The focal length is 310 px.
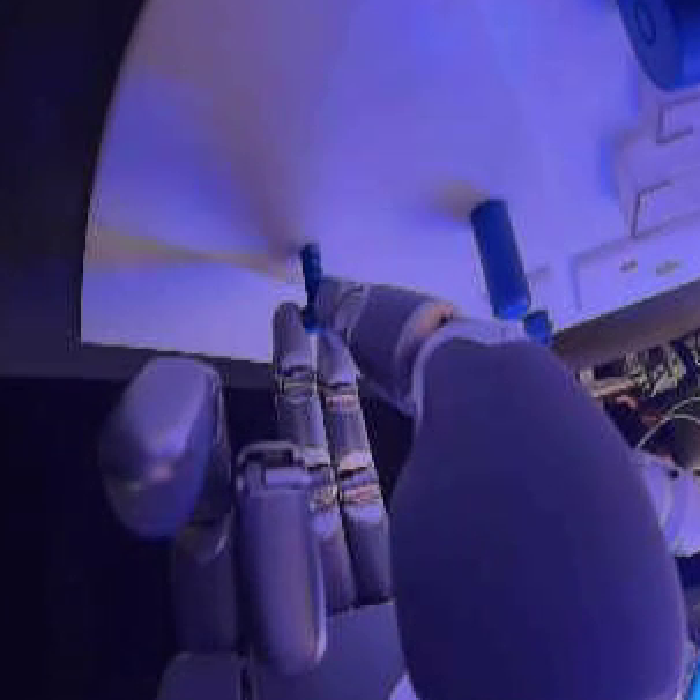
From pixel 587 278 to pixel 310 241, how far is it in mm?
193

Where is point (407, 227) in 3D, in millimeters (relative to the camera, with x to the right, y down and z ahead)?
(24, -44, 134)

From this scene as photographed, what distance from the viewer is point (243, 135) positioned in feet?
0.277

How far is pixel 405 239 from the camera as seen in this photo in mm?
142

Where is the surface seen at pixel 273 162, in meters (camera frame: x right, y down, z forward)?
(-0.025, -0.048, 0.096)

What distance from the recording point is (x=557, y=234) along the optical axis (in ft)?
0.487

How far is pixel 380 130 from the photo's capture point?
93 millimetres

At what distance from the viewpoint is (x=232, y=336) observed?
199 mm

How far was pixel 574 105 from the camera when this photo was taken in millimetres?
82

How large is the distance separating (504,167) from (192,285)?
0.141 m

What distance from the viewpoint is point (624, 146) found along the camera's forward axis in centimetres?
9.1

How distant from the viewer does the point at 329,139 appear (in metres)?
0.093

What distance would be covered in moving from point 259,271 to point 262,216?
0.106 ft

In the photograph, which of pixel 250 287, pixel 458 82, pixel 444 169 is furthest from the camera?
pixel 250 287

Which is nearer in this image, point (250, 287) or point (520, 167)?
point (520, 167)

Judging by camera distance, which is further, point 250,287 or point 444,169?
point 250,287

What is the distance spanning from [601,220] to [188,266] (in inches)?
8.32

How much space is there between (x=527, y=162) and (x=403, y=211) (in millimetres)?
54

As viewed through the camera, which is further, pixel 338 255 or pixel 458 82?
pixel 338 255

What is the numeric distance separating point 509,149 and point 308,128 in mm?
72

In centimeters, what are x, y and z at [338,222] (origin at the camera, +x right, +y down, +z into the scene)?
(-0.5, -4.1, 12.5)

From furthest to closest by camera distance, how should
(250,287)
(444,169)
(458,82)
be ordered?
(250,287) → (444,169) → (458,82)

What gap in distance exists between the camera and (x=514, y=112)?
8.7 centimetres
